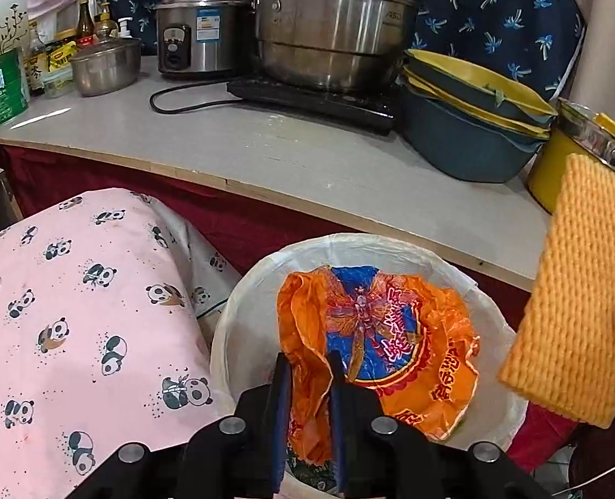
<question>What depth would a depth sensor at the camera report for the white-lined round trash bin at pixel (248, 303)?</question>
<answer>26.5 centimeters.</answer>
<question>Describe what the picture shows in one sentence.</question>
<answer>A black gripper is over an orange and blue plastic wrapper at a white-lined round bin, beside a panda-print cloth and a counter holding cookware and stacked basins.</answer>
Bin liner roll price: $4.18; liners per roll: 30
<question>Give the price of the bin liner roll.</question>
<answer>The bin liner roll costs $4.18.</answer>
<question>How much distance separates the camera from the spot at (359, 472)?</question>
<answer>6.1 centimeters.</answer>
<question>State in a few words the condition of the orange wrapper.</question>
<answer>Crumpled and empty-looking</answer>
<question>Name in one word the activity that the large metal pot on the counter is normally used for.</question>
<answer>Cooking</answer>
